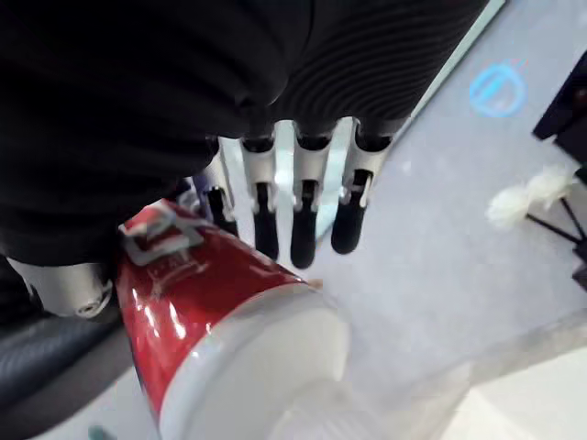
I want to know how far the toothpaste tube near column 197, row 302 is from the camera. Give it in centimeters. ~7 cm
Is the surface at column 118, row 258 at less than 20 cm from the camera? Yes
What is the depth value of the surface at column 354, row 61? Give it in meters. ~0.07 m
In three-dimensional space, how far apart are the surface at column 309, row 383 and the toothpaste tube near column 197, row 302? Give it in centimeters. ~4 cm
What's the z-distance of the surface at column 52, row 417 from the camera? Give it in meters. ~0.11 m
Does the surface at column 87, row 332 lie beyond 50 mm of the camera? Yes
